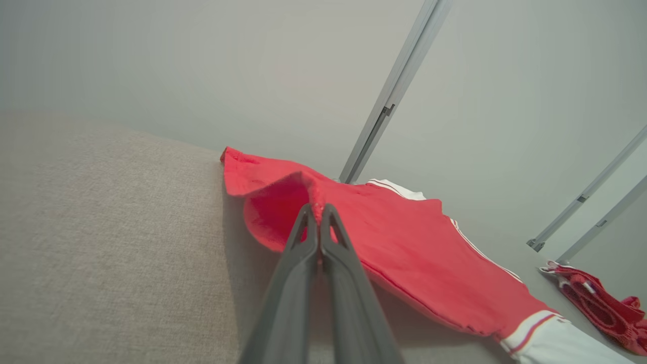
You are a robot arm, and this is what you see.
point (533, 160) range from camera	34.2 inches
point (99, 57) depth (from camera)	20.0 inches
spatial distance point (511, 287) to point (533, 160)	30.2 inches
